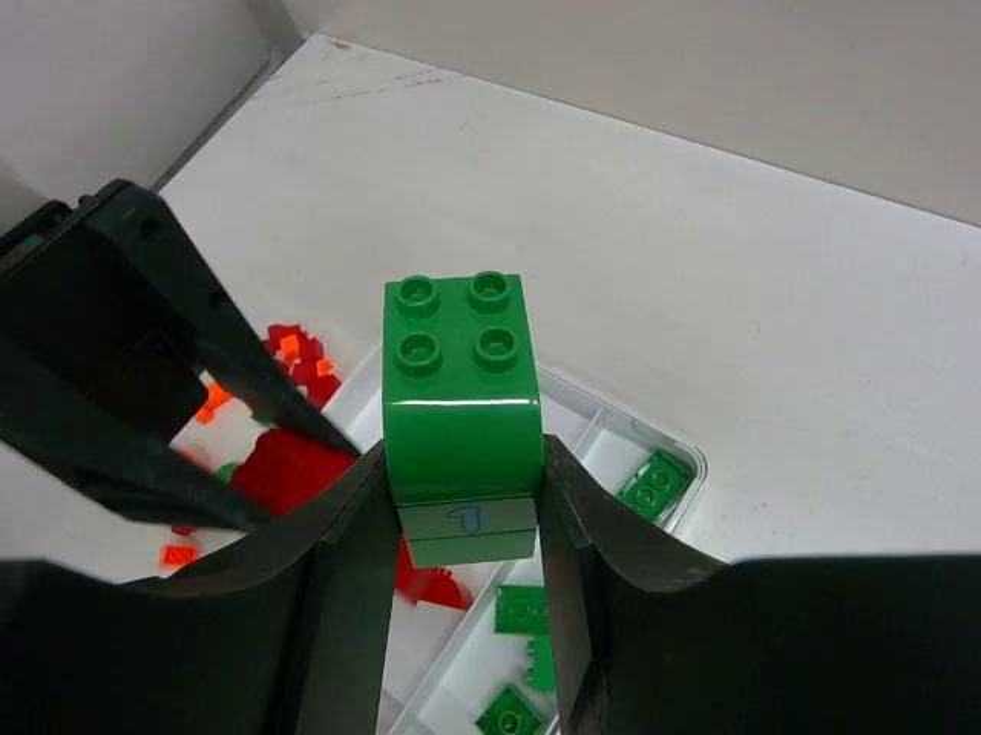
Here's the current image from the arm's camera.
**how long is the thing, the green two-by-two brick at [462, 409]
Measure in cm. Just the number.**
7.0

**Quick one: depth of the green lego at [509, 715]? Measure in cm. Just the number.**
37.3

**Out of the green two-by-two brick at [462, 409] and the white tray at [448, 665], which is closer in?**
green two-by-two brick

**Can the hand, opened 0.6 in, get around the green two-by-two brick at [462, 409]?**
No

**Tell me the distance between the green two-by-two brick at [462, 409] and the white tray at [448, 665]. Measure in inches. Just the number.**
13.7

